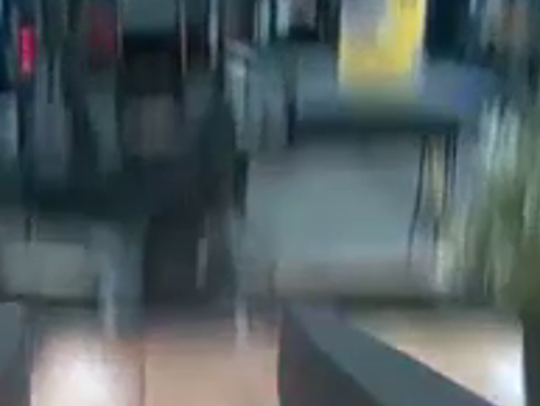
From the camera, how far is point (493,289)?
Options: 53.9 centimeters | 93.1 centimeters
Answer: 53.9 centimeters
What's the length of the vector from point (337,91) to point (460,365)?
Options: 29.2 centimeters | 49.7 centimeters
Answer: 49.7 centimeters
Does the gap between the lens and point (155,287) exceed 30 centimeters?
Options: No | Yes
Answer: Yes
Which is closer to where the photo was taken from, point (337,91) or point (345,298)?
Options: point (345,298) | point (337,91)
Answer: point (345,298)
